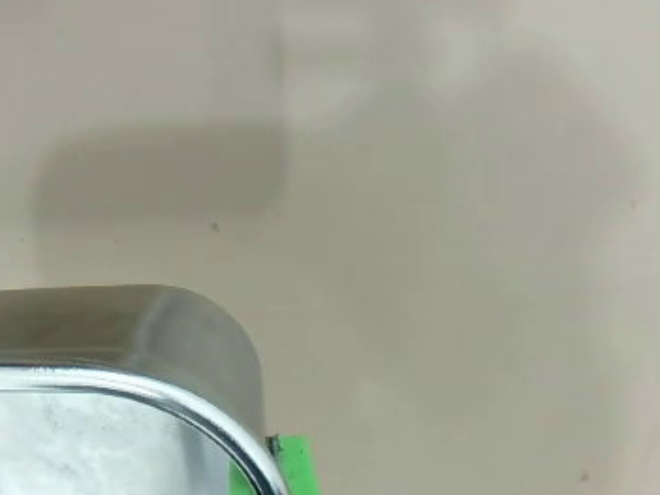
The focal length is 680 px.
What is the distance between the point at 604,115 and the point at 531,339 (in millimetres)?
95

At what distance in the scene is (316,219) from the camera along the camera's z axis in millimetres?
270

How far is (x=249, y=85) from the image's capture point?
25.9 cm

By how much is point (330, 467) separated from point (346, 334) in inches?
2.52

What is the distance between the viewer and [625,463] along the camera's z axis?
0.282 metres

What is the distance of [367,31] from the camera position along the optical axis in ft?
0.824

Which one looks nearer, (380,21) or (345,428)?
(380,21)

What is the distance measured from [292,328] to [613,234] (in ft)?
0.450

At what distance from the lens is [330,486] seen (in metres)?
0.296

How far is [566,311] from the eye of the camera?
10.59 inches

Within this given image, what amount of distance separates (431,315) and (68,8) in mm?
195

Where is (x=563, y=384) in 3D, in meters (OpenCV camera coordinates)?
(0.100, 0.056, 0.276)

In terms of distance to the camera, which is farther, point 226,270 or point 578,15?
point 226,270

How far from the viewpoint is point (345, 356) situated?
0.924 ft

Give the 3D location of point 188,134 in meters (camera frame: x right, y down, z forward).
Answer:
(-0.055, -0.045, 0.266)

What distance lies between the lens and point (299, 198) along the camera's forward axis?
26.8cm

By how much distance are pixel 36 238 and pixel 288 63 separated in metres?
0.132

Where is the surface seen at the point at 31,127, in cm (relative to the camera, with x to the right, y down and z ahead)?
(-12.5, -5.4, 27.0)

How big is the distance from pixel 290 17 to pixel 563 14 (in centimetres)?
10.3

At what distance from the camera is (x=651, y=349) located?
0.883ft

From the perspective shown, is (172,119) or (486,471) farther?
(486,471)
